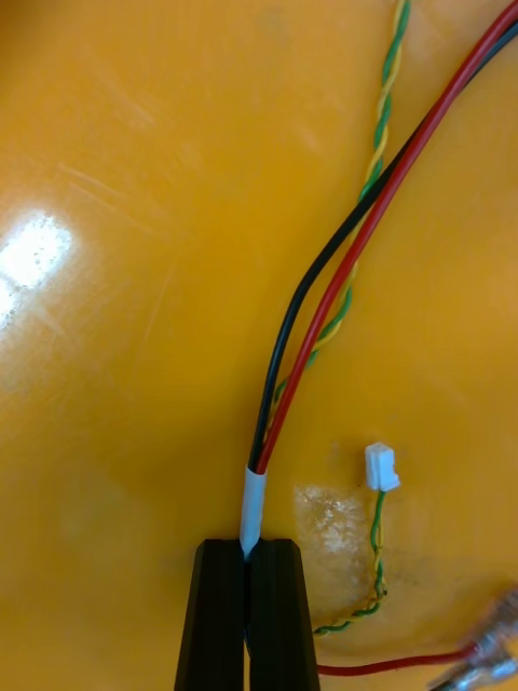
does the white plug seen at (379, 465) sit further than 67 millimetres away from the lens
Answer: Yes
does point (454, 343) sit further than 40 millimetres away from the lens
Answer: Yes
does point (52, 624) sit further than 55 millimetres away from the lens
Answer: Yes
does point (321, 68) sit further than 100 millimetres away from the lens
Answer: No
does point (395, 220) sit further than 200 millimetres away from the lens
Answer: No
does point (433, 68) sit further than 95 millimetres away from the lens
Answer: No
